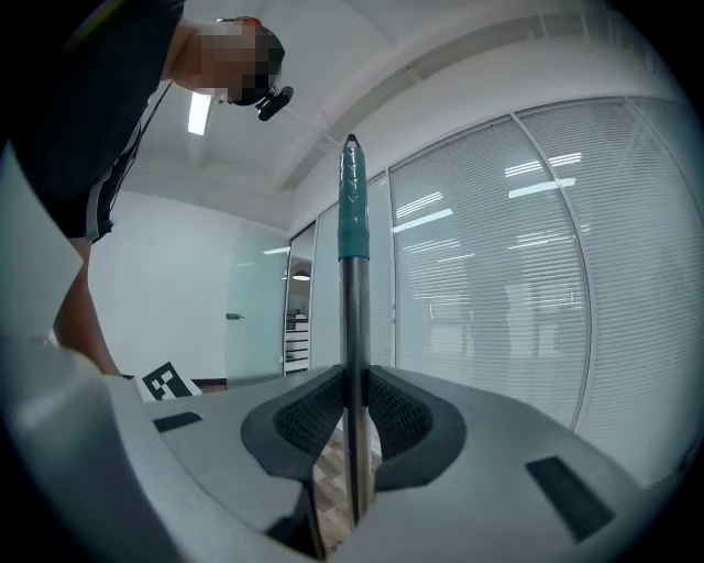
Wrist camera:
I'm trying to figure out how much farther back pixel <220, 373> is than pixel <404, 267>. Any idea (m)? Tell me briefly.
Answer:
0.6 metres, approximately.
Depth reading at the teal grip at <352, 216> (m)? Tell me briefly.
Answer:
Around 0.1 metres.
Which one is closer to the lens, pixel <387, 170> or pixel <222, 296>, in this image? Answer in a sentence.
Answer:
Pixel <387, 170> is closest.
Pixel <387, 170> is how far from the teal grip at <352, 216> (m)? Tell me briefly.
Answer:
1.4 metres
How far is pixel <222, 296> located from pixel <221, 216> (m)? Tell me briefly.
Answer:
Roughly 1.1 metres in a straight line.
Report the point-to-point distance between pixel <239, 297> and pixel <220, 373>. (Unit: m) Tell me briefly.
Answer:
roughly 1.0 metres
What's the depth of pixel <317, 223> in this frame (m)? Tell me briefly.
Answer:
Around 1.9 metres.
